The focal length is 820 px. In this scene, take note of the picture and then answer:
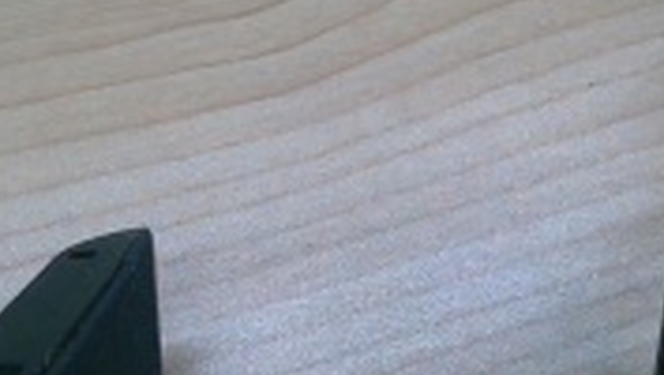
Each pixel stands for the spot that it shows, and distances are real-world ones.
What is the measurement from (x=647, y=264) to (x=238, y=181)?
63 millimetres

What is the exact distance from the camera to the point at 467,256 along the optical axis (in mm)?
120

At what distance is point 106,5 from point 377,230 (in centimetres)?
6.3

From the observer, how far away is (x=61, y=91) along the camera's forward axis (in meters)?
0.133

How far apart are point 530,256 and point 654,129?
0.033 metres

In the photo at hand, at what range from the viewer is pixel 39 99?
0.132 metres

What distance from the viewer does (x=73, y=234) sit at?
120mm

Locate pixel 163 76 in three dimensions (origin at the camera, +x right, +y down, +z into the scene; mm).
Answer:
(-28, -18, 136)

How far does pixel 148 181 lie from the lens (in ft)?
0.410

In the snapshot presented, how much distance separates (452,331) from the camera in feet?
0.373

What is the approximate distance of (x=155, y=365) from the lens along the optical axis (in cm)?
10.1

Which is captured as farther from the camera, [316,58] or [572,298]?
[316,58]

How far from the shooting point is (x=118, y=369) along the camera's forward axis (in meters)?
0.080

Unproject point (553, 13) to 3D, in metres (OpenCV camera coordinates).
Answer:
(0.039, -0.031, 0.146)

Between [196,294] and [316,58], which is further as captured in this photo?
[316,58]

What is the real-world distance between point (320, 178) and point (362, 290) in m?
0.020

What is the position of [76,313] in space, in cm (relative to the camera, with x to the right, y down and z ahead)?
(-2.3, 1.2, 7.4)

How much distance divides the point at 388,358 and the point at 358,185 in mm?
28

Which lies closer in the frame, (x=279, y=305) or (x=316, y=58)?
(x=279, y=305)

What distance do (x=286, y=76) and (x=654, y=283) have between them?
0.217 feet

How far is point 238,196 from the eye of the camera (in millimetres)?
124
